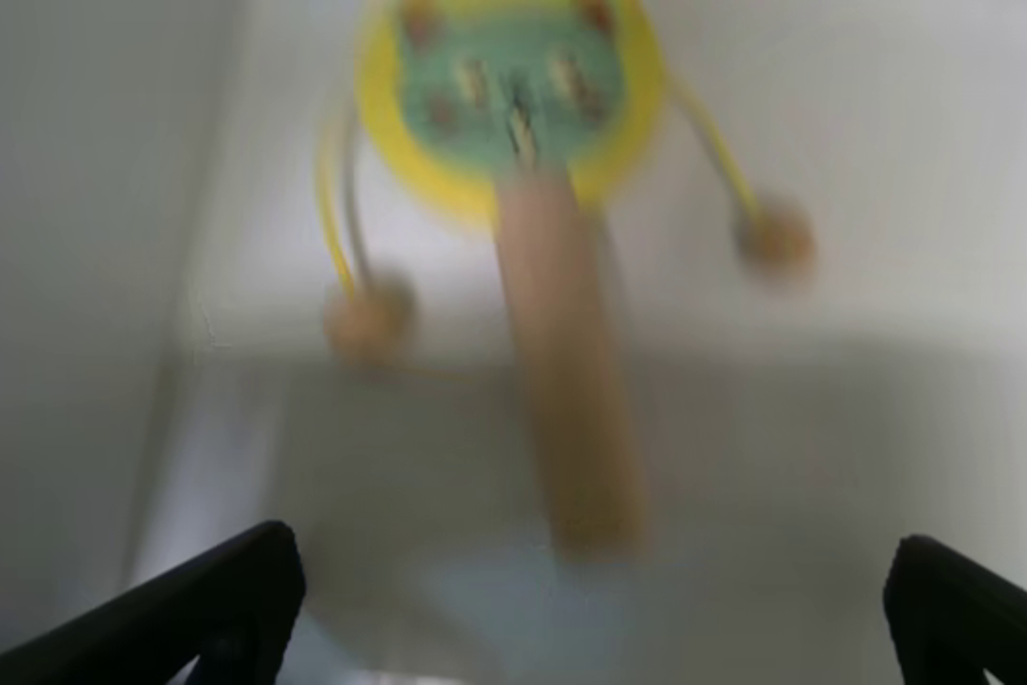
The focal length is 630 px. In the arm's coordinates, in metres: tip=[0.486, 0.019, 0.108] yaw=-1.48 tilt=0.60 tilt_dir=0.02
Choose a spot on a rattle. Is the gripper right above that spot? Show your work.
Rattle: at (531, 229)
Spot straight below the gripper: (593, 530)
Error right in the picture ≈ -0.012 m
Error up in the picture ≈ 0.052 m
Picture right, in the arm's axes = (cos(yaw), sin(yaw)) = (cos(-1.48), sin(-1.48)) = (0.091, -0.996)
Picture up, in the arm's axes = (-sin(yaw), cos(yaw)) = (0.996, 0.091)
Move = error right × picture right + error up × picture up = -0.012 × (0.091, -0.996) + 0.052 × (0.996, 0.091) = (0.051, 0.017) m
Target = tip + move = (0.486, 0.019) + (0.051, 0.017) = (0.537, 0.036) m
Length of the move = √(0.051² + 0.017²) = 0.054 m
Lined up (within 0.02 m)? 0.054 ≥ 0.02, so no
